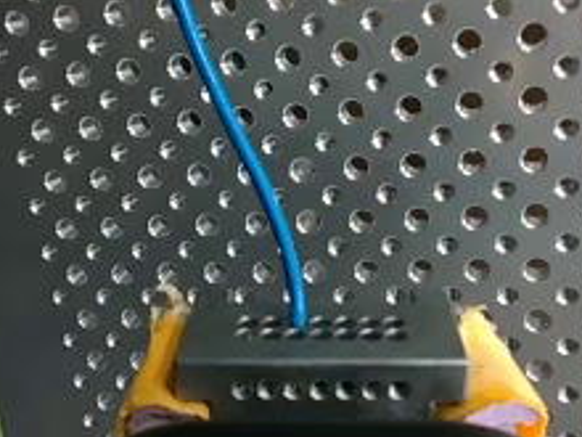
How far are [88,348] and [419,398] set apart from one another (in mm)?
248

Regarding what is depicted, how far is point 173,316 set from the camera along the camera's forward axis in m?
0.137

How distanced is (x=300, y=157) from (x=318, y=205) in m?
0.019

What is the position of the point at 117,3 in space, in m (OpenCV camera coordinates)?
(-0.061, -0.075, 0.283)

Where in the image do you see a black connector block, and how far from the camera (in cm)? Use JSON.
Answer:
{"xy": [321, 350], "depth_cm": 11.9}

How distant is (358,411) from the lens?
0.118 metres

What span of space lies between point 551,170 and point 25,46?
193 millimetres

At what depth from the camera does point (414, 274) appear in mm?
293

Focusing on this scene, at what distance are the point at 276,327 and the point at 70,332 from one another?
0.761 feet

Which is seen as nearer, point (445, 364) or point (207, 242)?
point (445, 364)

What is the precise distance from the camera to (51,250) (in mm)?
330

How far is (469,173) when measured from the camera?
0.273 metres

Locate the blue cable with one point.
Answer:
(231, 131)

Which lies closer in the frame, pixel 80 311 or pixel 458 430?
pixel 458 430

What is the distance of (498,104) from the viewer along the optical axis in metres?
0.262

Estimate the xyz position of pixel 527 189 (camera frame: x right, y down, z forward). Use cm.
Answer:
(8.0, -1.0, 26.9)

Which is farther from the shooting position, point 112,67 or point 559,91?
point 112,67

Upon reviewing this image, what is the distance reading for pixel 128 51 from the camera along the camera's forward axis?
0.943ft

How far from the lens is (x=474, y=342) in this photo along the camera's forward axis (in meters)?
0.129
